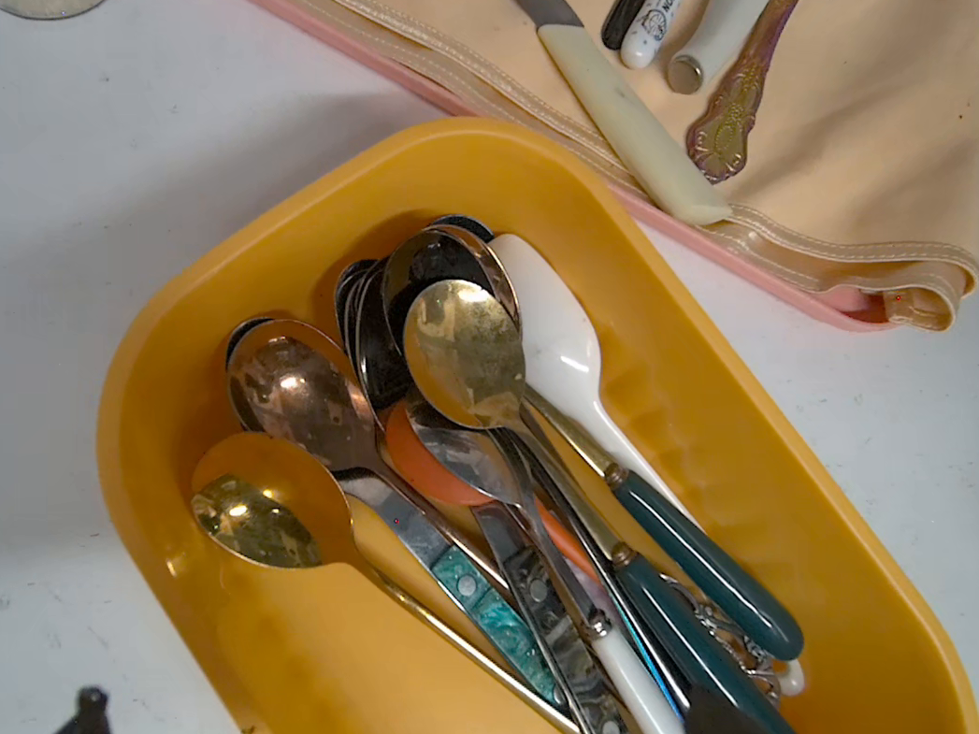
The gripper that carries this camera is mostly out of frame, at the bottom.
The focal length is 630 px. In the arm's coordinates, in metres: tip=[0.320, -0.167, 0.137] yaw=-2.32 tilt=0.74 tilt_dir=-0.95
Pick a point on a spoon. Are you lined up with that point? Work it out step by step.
Spoon: at (266, 505)
Going straight down, the gripper lands at: (337, 629)
Gap right in the picture ≈ -0.025 m
Gap up in the picture ≈ 0.037 m
Picture right, in the arm's axes = (cos(yaw), sin(yaw)) = (cos(-2.32), sin(-2.32)) = (-0.681, -0.732)
Picture up, in the arm's axes = (-sin(yaw), cos(yaw)) = (0.732, -0.681)
Move = gap right × picture right + gap up × picture up = -0.025 × (-0.681, -0.732) + 0.037 × (0.732, -0.681) = (0.044, -0.007) m
Target = tip + move = (0.320, -0.167) + (0.044, -0.007) = (0.364, -0.174) m
Distance to move = √(0.044² + (-0.007)²) = 0.045 m
Lined up (within 0.02 m)? 0.045 ≥ 0.02, so no
